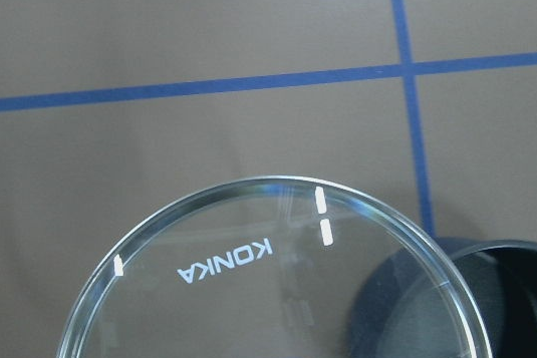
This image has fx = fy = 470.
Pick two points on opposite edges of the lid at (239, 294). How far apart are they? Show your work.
True size ≈ 17.0 cm
Opposite edges: (81, 294), (469, 294)
Size in the image = 469 − 81 = 388 px
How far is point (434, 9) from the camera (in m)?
0.375
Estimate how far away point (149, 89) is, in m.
0.359
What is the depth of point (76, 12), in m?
0.357
